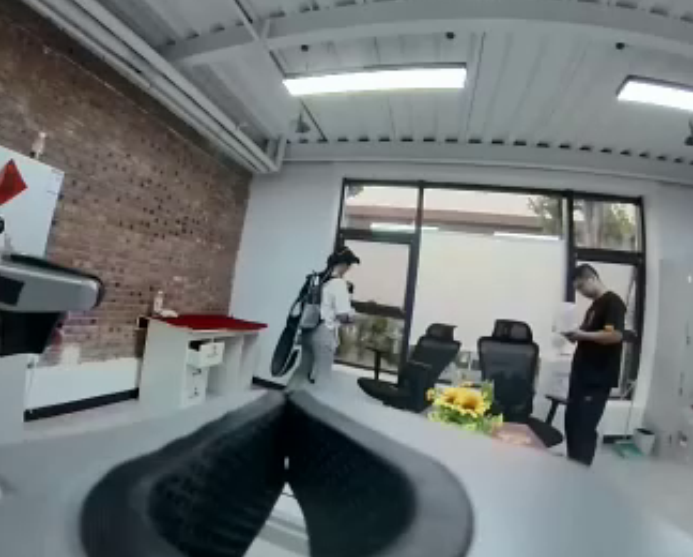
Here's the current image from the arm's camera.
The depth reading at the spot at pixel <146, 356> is 2.3m.
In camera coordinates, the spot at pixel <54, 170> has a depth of 1.0m.
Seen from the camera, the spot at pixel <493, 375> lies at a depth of 2.4m.
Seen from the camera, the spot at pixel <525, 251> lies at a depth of 3.5m.
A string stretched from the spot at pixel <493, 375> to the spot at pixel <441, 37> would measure 2.4m.
